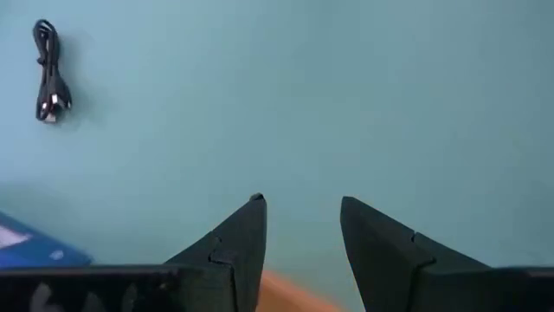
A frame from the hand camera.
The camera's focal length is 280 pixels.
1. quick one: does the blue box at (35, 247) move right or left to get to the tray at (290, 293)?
right
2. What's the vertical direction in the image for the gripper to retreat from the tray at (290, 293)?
up
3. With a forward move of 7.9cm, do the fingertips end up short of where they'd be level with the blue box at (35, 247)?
yes
